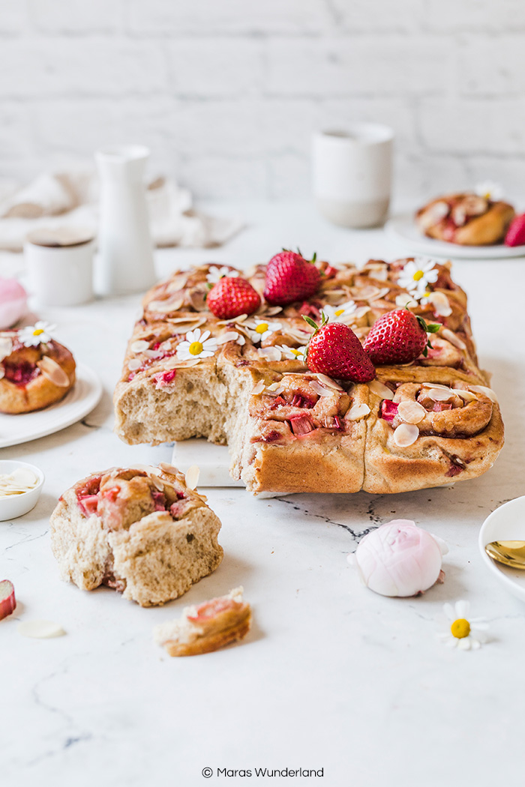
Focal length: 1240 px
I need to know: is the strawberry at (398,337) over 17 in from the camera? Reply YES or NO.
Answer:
YES.
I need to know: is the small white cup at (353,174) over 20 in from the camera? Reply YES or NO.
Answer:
YES.
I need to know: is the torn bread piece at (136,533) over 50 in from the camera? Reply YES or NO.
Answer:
NO.
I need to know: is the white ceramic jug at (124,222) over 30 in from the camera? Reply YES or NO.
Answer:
YES.
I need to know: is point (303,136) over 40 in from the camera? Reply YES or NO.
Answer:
YES.
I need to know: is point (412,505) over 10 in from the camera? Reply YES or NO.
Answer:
YES.
